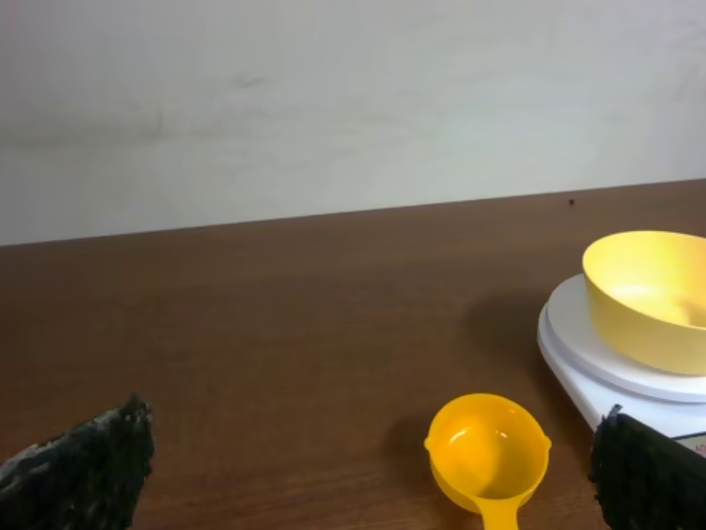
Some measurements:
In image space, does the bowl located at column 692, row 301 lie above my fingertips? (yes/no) Yes
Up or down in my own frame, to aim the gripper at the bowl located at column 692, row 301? down
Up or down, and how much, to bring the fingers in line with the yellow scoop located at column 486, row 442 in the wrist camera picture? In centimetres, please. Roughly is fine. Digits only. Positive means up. -14
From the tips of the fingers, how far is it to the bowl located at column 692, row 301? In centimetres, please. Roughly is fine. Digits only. 34
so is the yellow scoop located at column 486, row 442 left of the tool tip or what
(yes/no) No
